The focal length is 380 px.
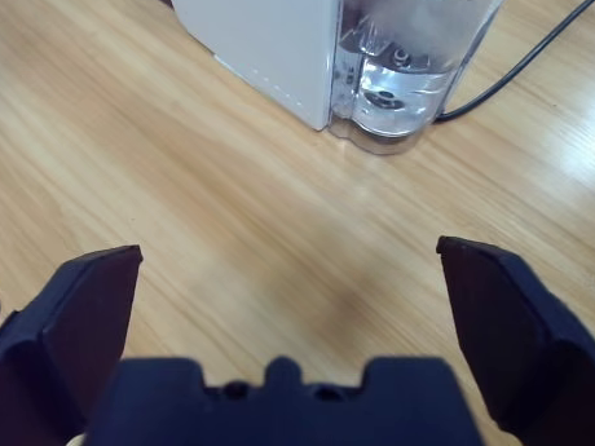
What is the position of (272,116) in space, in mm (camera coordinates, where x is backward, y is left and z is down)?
(-337, 22, -89)

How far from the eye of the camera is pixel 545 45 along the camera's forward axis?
356 millimetres

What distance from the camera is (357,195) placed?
307mm

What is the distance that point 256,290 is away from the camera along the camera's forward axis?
0.914 feet

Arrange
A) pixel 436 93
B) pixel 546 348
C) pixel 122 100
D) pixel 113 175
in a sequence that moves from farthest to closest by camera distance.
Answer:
pixel 122 100
pixel 113 175
pixel 436 93
pixel 546 348

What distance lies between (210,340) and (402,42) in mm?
221

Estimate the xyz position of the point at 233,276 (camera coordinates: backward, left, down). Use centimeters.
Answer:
(-28.3, 4.8, 4.0)

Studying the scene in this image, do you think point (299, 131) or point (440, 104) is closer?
point (440, 104)

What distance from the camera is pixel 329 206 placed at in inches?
11.97

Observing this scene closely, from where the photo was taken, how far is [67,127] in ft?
1.10

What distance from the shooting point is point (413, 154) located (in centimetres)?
32.1

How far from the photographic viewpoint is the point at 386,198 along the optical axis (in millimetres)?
306

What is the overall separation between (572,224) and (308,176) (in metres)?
0.20

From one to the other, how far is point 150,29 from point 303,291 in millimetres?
290

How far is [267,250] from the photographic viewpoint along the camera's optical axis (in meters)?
0.29

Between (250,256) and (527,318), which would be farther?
(250,256)

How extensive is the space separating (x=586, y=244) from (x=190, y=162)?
1.013ft
